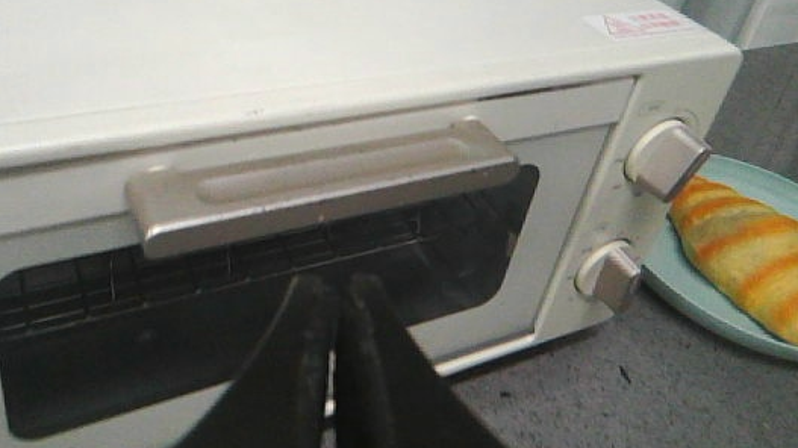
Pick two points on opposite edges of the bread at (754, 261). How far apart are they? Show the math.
Physical size ≈ 7.1 cm
Edge pixels: (727, 296), (790, 216)
Size in the image = √((790 - 727)² + (296 - 216)²) = 102 px
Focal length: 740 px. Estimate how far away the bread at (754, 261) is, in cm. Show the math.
Depth = focal length × physical size / size in the image = 740 × 7.1 / 102 = 51.5 cm
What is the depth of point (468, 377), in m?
0.416
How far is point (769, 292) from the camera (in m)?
0.473
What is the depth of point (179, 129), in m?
0.228
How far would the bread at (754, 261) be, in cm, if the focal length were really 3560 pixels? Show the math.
Depth = focal length × physical size / size in the image = 3560 × 7.1 / 102 = 247.8 cm
